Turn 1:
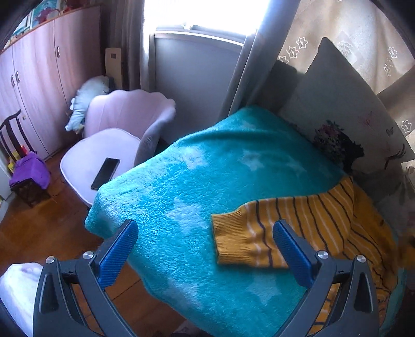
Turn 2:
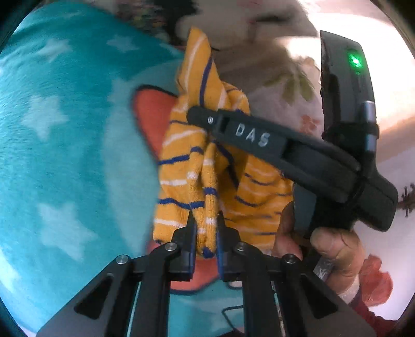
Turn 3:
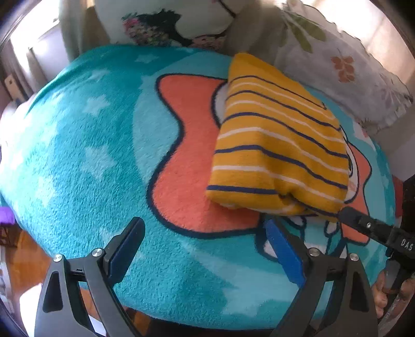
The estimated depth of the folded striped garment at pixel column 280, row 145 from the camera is 16.7 centimeters.
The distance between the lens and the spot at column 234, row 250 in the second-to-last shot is 7.4 centimeters.
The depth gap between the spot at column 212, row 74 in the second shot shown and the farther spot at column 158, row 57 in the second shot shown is 8.1 centimeters.
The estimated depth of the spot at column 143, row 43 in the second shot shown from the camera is 19.4 centimeters.
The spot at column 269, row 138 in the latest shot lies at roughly 16.5 centimeters from the camera.
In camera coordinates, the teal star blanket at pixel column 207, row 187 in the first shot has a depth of 25.7 centimeters.
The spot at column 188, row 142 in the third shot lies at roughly 21.3 centimeters from the camera.
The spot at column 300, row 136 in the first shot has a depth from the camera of 40.2 centimeters.
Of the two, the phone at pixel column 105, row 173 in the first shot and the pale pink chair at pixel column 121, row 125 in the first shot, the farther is the pale pink chair.
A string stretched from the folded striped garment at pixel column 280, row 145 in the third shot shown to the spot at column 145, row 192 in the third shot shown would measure 16.6 centimeters.
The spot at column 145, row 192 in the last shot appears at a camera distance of 17.9 centimeters.
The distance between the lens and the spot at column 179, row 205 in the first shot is 22.9 centimeters.
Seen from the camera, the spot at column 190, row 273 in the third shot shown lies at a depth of 15.1 centimeters.
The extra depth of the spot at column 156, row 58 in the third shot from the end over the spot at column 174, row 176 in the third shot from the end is 46.8 centimeters.
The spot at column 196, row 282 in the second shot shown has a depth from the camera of 17.4 centimeters.
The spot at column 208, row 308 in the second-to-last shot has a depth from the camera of 17.3 centimeters.
